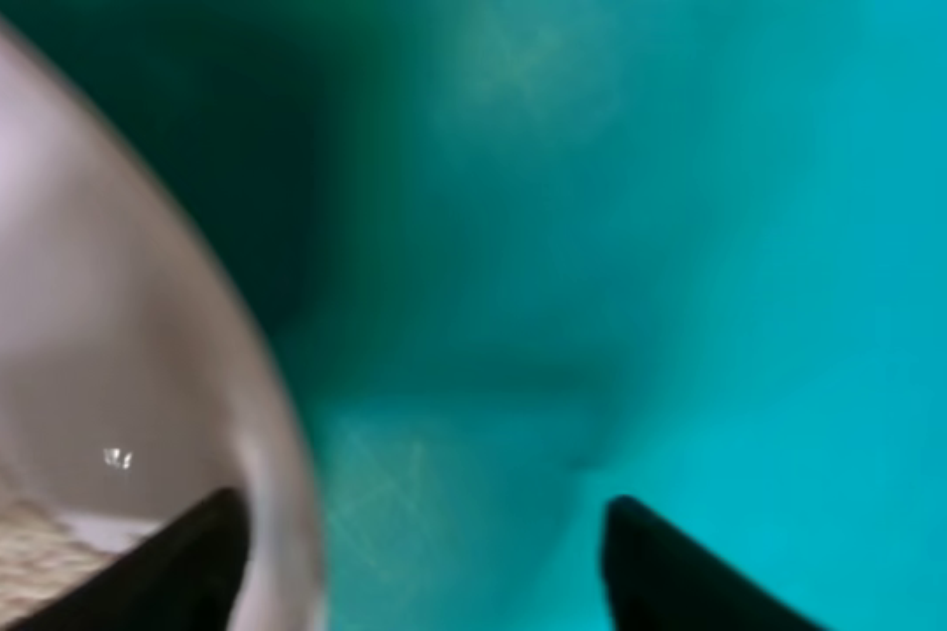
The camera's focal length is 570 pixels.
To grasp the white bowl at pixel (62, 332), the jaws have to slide left.
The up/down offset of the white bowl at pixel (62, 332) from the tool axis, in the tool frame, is 3.4 cm up.
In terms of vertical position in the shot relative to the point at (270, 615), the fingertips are further up.
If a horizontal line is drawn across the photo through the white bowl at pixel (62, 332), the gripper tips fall below it.
